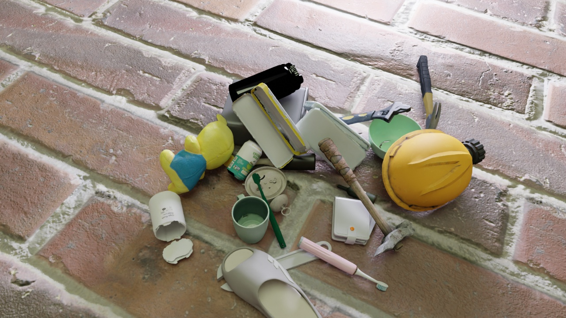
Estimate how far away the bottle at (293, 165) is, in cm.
108.7
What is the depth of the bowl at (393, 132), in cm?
111.6
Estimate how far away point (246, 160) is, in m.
1.031
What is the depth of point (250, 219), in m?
0.911
